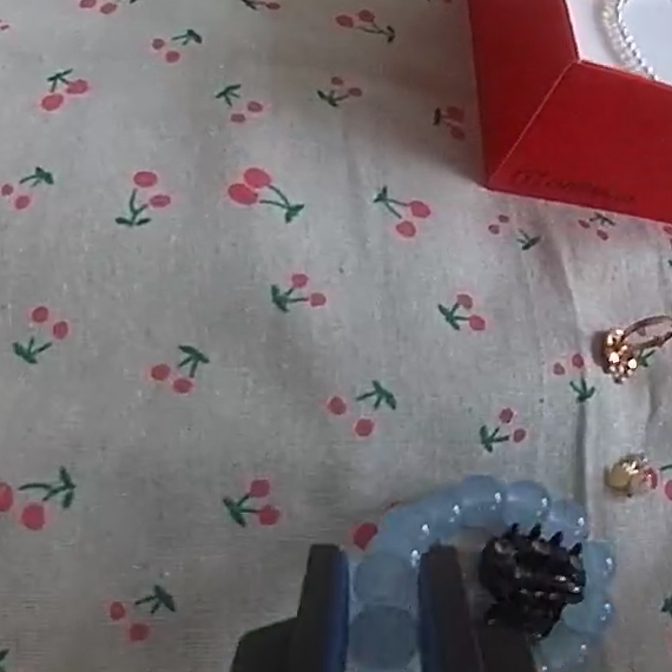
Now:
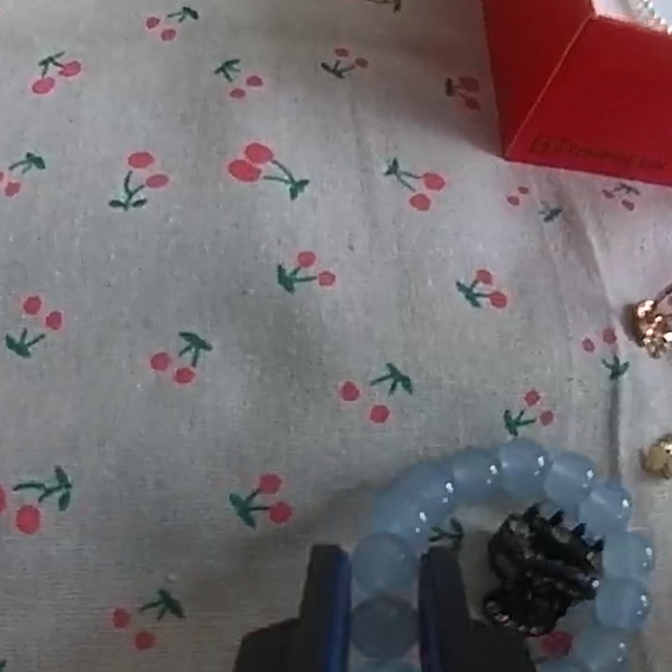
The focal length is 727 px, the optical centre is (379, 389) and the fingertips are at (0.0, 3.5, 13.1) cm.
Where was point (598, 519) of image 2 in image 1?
[566, 532]
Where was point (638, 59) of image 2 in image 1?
[618, 101]
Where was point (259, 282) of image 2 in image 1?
[255, 301]
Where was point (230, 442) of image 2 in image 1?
[224, 449]
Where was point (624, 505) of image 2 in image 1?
[581, 522]
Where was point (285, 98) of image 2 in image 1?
[282, 124]
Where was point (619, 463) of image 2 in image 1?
[585, 480]
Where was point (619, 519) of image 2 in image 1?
[579, 534]
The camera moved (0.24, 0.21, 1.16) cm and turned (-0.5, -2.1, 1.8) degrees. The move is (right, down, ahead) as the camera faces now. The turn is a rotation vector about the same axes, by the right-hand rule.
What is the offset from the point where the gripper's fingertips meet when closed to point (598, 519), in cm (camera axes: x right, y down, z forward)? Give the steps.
In image 1: (566, 532)
Lens distortion: small
With the camera's turn undone = (566, 532) rotated by (0.5, 2.1, -1.8) degrees = (599, 520)
Parallax in x = 599 − 598 = 1 px, too small to triangulate
Depth by eye ≈ 14.0 cm
Right of the camera ≈ 4.4 cm
Down from the camera ≈ 2.6 cm
Offset = (right, down, depth) − fingertips = (4.4, 2.6, 14.0) − (0.0, 3.5, 13.1) = (4.4, -0.9, 0.9) cm
Between the fingers? maybe
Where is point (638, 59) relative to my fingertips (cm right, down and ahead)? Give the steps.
In image 1: (618, 101)
Lens distortion: too large to triangulate
Depth by eye ≈ 14.7 cm
Right of the camera ≈ 5.9 cm
Down from the camera ≈ -7.6 cm
Offset = (right, down, depth) − fingertips = (5.9, -7.6, 14.7) − (0.0, 3.5, 13.1) = (5.9, -11.1, 1.6) cm
Between the fingers? no
